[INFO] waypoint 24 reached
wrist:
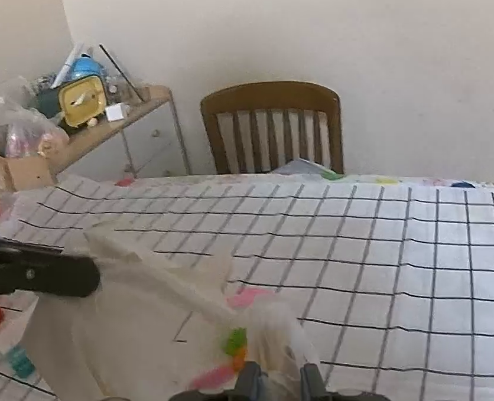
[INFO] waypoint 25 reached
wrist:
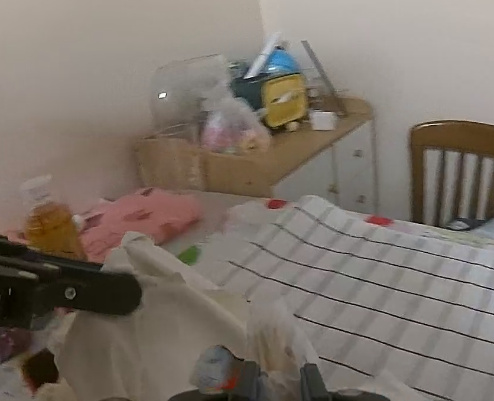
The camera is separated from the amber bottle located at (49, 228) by 0.51 metres.
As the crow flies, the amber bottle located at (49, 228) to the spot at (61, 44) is 0.50 metres.
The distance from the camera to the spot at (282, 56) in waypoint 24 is 1.29 metres.
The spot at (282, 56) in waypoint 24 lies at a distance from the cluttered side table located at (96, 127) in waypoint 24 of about 0.58 metres.
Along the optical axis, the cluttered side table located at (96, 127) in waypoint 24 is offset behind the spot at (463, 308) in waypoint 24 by 0.86 metres.
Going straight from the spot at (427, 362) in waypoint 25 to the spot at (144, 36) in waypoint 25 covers 0.93 metres.
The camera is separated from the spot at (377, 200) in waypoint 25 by 1.39 metres.
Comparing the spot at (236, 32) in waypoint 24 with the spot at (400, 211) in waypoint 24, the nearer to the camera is the spot at (400, 211) in waypoint 24.
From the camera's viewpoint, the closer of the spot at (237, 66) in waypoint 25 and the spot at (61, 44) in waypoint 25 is the spot at (61, 44) in waypoint 25.
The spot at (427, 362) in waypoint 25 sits 0.39 metres from the camera.
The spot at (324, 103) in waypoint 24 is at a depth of 1.14 metres.
